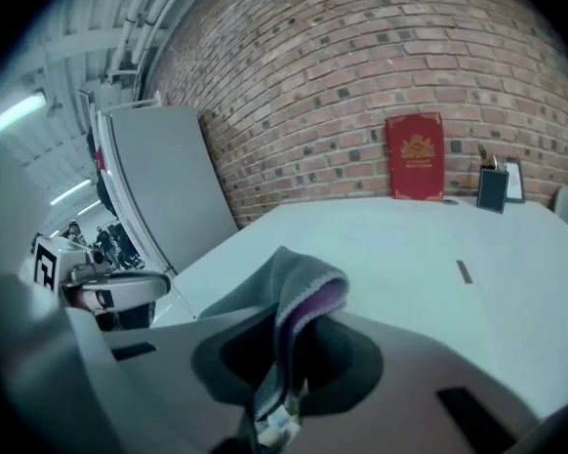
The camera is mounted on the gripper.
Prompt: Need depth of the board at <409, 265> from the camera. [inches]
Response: 7.9 in

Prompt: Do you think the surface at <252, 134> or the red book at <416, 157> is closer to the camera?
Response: the red book at <416, 157>

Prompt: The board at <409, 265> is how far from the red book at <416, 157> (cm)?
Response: 36.4 cm

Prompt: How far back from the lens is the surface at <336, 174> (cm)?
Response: 56.4 cm

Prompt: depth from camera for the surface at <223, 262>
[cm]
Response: 40.7 cm

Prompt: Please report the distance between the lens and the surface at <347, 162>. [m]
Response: 0.517 m

